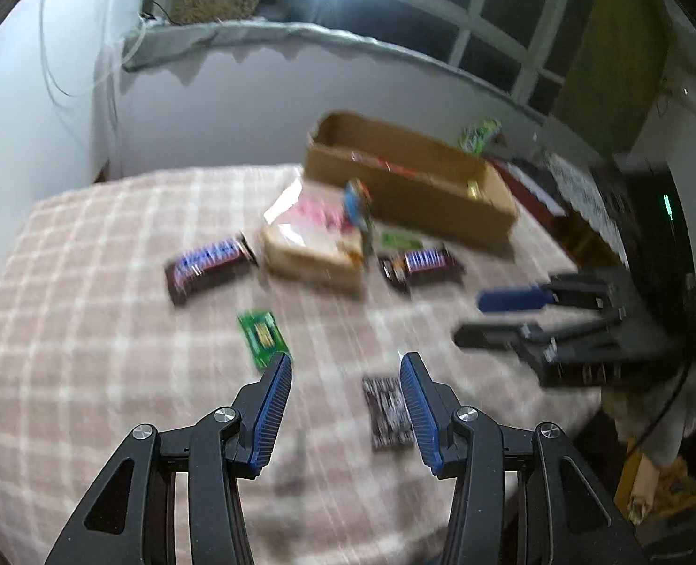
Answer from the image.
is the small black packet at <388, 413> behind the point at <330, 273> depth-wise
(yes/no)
no
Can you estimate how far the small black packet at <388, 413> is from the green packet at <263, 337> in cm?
9.4
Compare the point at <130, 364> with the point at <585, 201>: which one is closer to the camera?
point at <130, 364>
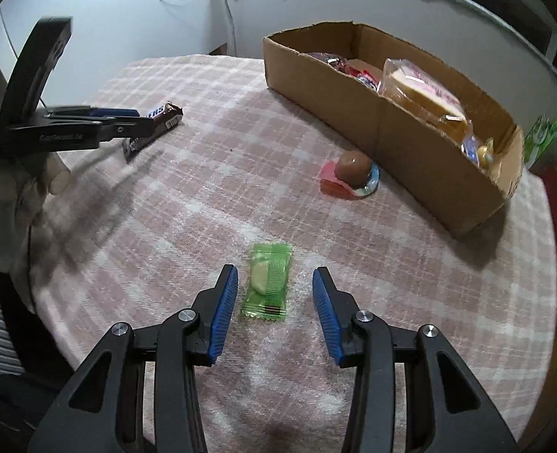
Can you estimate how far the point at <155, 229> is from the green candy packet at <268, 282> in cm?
9.3
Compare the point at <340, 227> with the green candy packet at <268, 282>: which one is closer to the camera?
green candy packet at <268, 282>
